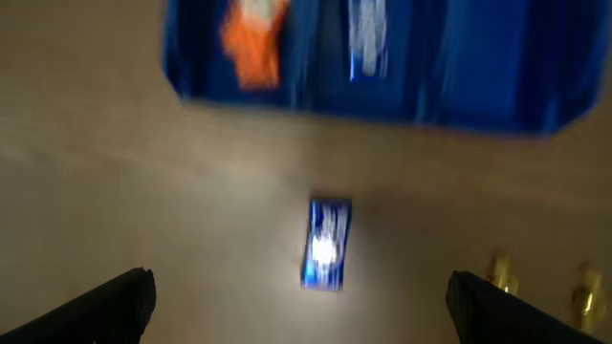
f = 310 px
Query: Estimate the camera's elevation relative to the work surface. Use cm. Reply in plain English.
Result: The lens's height over the work surface is 29.5 cm.
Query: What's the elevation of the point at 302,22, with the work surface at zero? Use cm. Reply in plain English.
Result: Measured up from the work surface, the point at 302,22 is at 5.3 cm.
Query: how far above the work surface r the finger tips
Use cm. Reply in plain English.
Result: To bring its tips level with the work surface, the hand must descend 19.7 cm.
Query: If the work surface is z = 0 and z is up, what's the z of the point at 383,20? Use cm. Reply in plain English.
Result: The point at 383,20 is 3.0 cm above the work surface.
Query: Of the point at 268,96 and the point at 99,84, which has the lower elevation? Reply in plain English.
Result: The one that's lower is the point at 99,84.
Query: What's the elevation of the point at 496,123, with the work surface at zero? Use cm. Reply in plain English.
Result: Measured up from the work surface, the point at 496,123 is at 2.0 cm.
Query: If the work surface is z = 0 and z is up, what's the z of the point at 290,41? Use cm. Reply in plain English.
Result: The point at 290,41 is 4.4 cm above the work surface.
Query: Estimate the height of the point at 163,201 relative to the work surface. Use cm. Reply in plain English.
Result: The point at 163,201 is 0.0 cm above the work surface.
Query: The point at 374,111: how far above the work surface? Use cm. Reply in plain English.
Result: The point at 374,111 is 1.9 cm above the work surface.
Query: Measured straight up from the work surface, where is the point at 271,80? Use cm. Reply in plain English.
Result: Measured up from the work surface, the point at 271,80 is at 3.1 cm.
